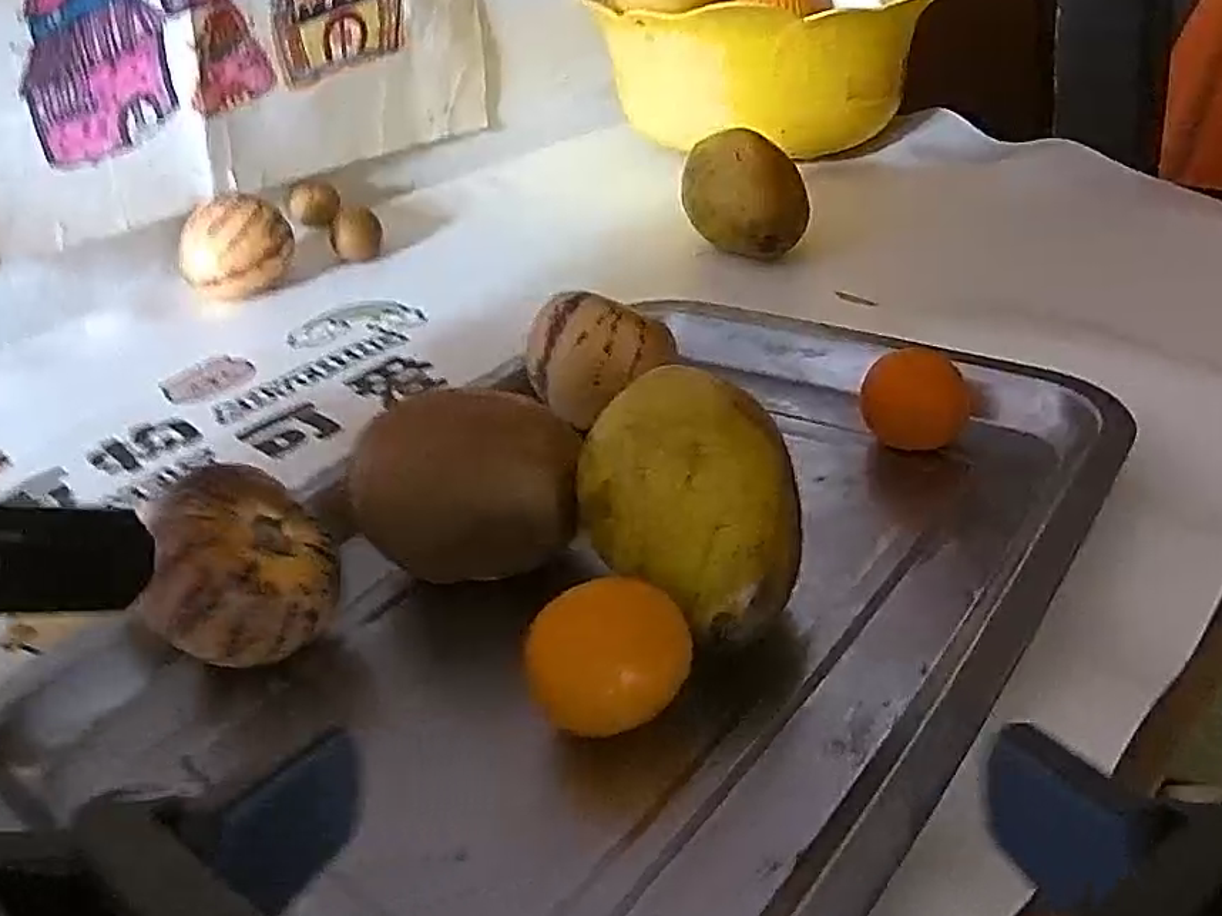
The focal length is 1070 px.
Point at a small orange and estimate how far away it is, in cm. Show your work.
Position in the image: (607, 646)
Edge pixels: (527, 683), (688, 629)
Span in pixels = √((688 − 527)² + (683 − 629)²) = 170 px
Real span ≈ 3.5 cm
Depth = focal length × real span ÷ span in pixels = 1070 × 3.5 ÷ 170 = 22.0 cm
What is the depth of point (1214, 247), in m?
0.458
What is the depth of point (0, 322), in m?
0.432
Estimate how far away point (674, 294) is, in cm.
43.4
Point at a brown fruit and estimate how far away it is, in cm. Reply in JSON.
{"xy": [244, 589], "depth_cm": 22.6}
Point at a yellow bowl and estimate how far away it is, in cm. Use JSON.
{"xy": [821, 87], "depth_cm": 53.2}
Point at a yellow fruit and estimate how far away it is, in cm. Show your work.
Position in the image: (687, 472)
Edge pixels: (599, 417), (797, 576)
Span in pixels = √((797 − 599)² + (576 − 417)²) = 254 px
Real span ≈ 5.9 cm
Depth = focal length × real span ÷ span in pixels = 1070 × 5.9 ÷ 254 = 24.9 cm
